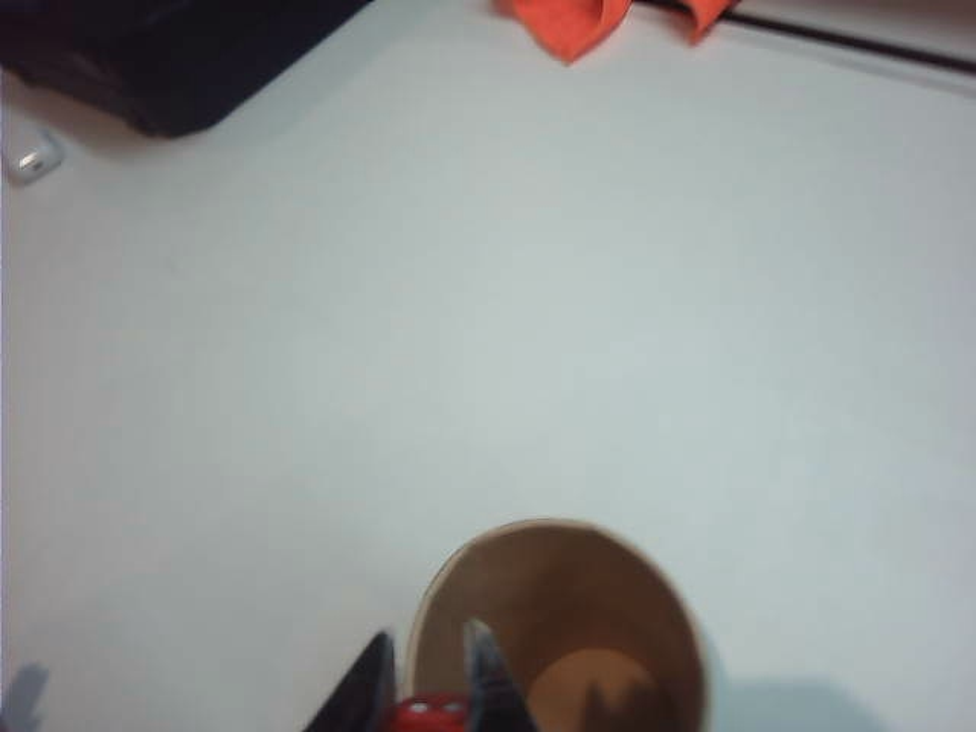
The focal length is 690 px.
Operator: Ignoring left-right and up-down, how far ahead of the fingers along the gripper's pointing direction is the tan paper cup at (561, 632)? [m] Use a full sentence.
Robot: Only counting the approach direction, the tan paper cup at (561, 632) is forward of the fingertip plane by 0.095m.
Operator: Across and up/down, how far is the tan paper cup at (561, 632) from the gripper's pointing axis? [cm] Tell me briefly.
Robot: Move 2.9cm right and 12.3cm down.
